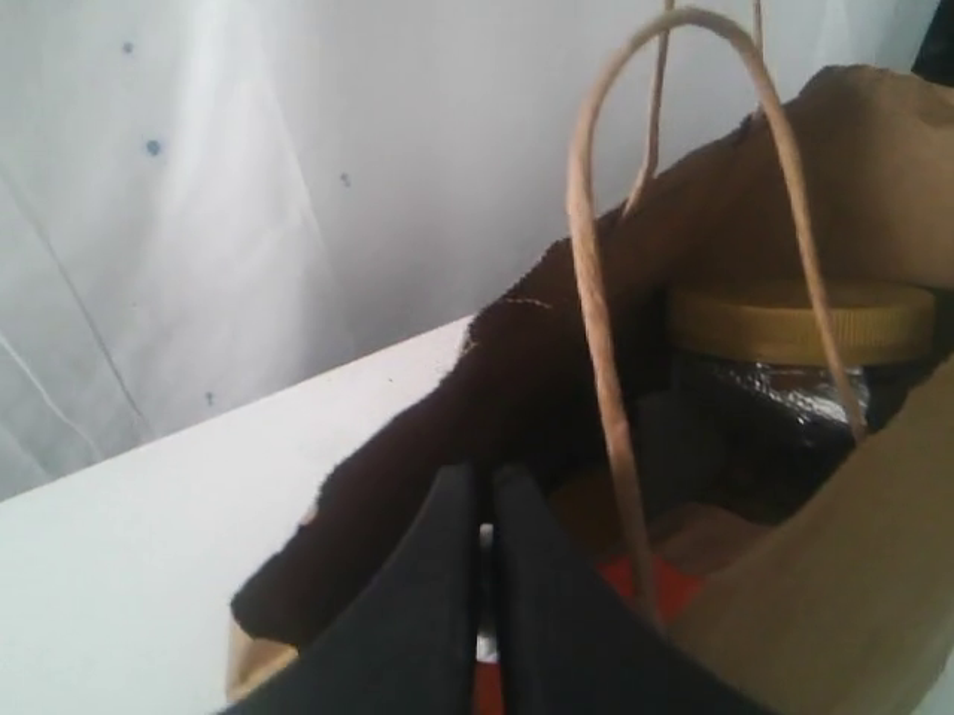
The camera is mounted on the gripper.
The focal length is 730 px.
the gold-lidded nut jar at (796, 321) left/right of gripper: Right
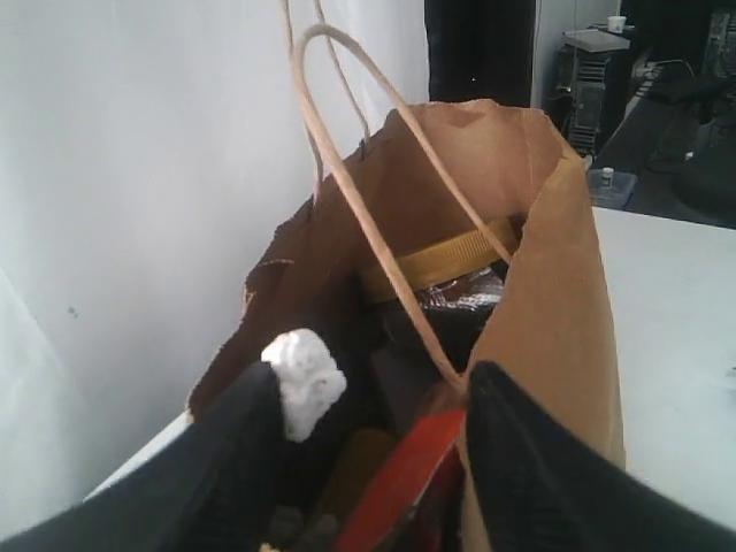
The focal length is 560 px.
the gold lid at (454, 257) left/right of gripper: Right
